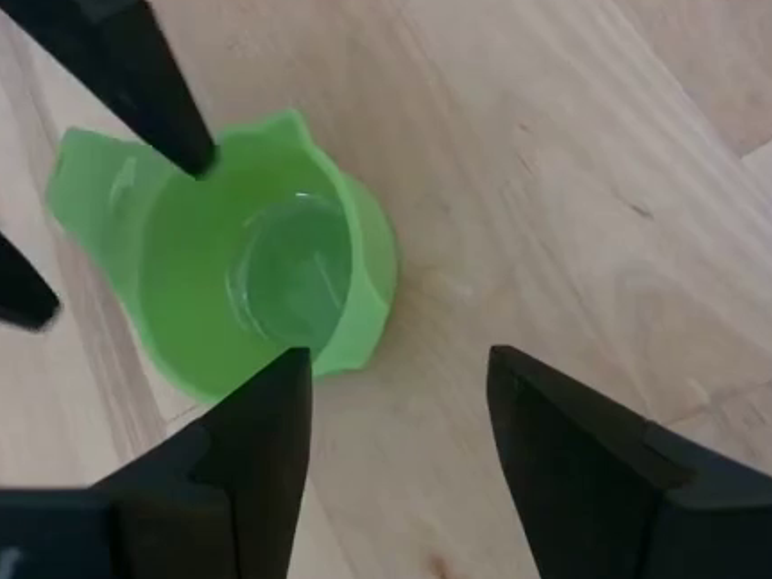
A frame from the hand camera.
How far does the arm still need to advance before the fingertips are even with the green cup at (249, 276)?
About 6.8 cm
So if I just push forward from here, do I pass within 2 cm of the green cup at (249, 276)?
No
